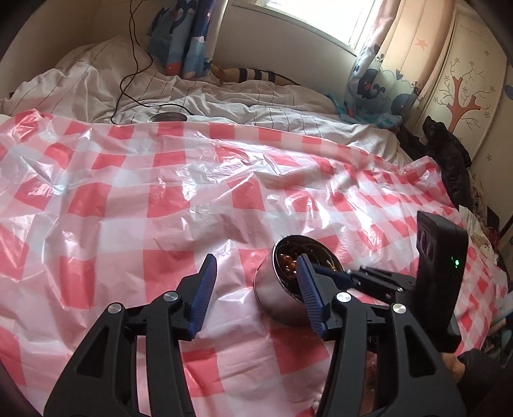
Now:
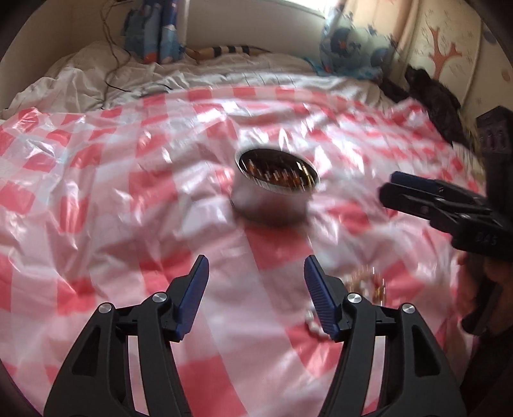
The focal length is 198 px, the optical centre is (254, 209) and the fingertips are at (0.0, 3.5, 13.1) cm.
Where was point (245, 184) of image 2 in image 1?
[273, 282]
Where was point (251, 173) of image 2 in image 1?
[283, 273]
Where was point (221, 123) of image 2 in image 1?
[246, 182]
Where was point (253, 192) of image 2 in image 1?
[280, 295]
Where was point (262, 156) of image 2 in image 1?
[293, 242]
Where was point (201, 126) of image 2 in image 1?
[224, 182]
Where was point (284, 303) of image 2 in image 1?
[298, 397]
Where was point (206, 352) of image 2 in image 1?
out of view
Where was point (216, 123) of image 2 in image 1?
[241, 182]
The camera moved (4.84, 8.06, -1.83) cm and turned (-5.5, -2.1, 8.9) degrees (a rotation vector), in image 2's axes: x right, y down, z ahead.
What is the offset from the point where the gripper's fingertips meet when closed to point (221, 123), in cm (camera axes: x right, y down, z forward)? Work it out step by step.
Match in image 1: (246, 182)
Lens distortion: too large to triangulate
Estimated depth ≈ 30.4 cm
Right of the camera ≈ -5.6 cm
Down from the camera ≈ -14.3 cm
From the fingertips = (right, down, depth) − fingertips = (-5.6, -14.3, 30.4) − (0.0, 3.5, 13.1) = (-5.6, -17.8, 17.3) cm
Between the fingers? no
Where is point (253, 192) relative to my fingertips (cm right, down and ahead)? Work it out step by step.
Match in image 1: (280, 295)
Lens distortion: too large to triangulate
Estimated depth ≈ 19.2 cm
Right of the camera = (x − centre x) × depth ÷ focal length = (253 − 254) × 19.2 ÷ 198 = -0.1 cm
Down from the camera = (y − centre y) × depth ÷ focal length = (192 − 209) × 19.2 ÷ 198 = -1.6 cm
From the fingertips = (right, down, depth) − fingertips = (-0.1, -1.6, 19.2) − (0.0, 3.5, 13.1) = (-0.1, -5.1, 6.1) cm
Between the fingers? no
